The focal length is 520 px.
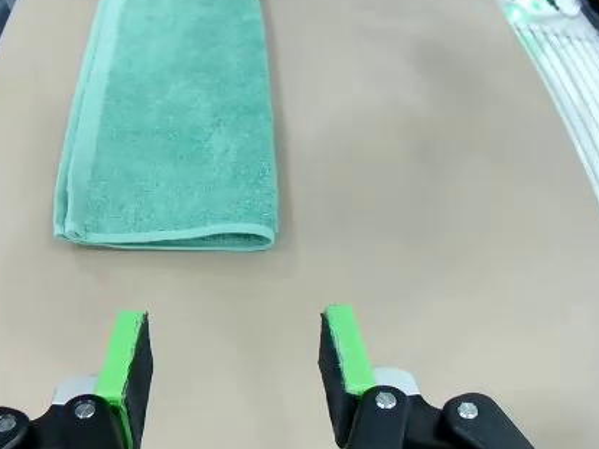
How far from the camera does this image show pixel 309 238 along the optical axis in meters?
0.396

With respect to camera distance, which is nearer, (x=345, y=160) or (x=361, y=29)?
(x=345, y=160)

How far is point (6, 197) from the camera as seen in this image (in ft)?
1.229

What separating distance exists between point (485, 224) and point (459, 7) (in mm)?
314

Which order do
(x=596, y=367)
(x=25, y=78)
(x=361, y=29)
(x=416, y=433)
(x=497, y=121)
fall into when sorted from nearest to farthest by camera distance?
(x=416, y=433), (x=596, y=367), (x=25, y=78), (x=497, y=121), (x=361, y=29)

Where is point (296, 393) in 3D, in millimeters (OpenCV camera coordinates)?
(0, 111, 335)

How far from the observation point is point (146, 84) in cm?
44.7

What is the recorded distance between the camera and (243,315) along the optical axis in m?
0.357

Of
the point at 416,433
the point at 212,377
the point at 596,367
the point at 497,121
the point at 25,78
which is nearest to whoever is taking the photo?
the point at 416,433

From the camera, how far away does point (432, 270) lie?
0.397 meters

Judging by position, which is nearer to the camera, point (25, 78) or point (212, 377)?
point (212, 377)

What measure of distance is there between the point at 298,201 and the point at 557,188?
256 mm

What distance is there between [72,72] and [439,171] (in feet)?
1.161

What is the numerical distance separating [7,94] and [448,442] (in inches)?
18.89

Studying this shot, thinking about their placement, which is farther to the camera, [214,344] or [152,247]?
[152,247]

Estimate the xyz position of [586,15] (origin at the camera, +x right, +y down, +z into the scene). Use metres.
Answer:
(0.591, -0.404, 0.887)

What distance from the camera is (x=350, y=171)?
435 mm

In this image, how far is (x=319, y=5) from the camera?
0.551m

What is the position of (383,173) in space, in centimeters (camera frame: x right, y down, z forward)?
(7.1, -4.2, 43.9)

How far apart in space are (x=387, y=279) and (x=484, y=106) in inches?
9.14

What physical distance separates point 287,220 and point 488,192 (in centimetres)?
18.4

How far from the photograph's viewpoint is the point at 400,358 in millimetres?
358

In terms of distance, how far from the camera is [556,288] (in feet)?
1.332
